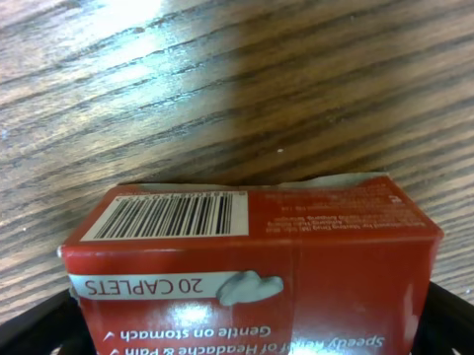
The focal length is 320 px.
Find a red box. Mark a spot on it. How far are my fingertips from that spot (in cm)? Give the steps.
Where the fingertips would meet: pixel (251, 293), depth: about 9.5 cm
Red box: pixel (281, 269), depth: about 5.9 cm
Ahead = object depth - fingertip depth = 5.9 - 9.5 = -3.6 cm
Right of the fingertips: about 0.6 cm
Down from the fingertips: about -1.8 cm
Total distance = sqrt(ahead^2 + right^2 + down^2) = sqrt((-3.6)^2 + 0.6^2 + (-1.8)^2) = 4.1 cm
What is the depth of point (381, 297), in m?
0.063
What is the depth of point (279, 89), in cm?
7.4
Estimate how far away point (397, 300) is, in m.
0.063
